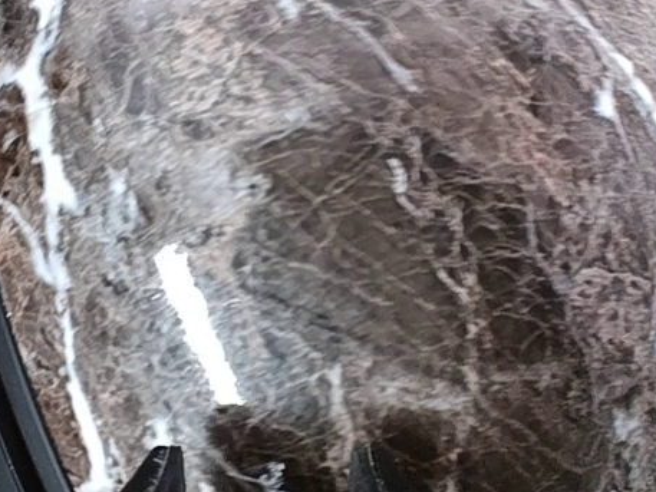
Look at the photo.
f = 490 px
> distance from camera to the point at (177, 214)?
Estimated at 118 mm.
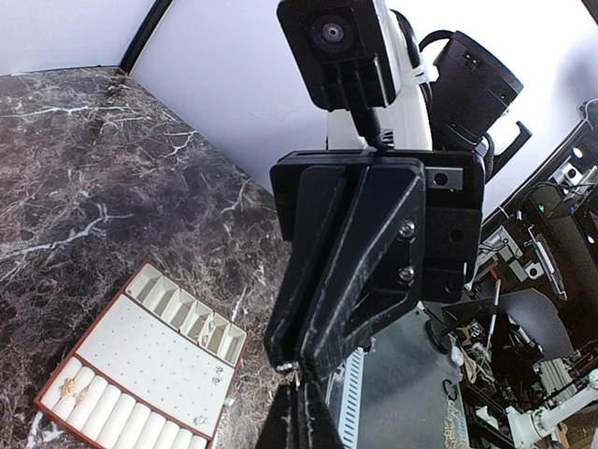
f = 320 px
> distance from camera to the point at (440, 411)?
Estimated at 553 mm.
